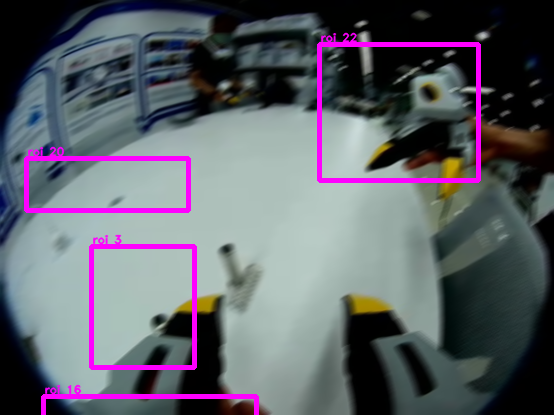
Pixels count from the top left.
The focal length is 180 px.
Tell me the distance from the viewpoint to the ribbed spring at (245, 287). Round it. 7 inches
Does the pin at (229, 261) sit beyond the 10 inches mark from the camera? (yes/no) no
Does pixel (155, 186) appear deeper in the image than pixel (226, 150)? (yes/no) no
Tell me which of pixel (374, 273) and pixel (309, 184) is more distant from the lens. pixel (309, 184)
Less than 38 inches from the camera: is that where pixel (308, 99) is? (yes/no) no
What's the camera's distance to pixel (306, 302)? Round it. 7 inches
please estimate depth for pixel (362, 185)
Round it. 14 inches
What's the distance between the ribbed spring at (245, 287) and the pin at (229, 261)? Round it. 2 inches
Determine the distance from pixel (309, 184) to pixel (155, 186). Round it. 13 inches
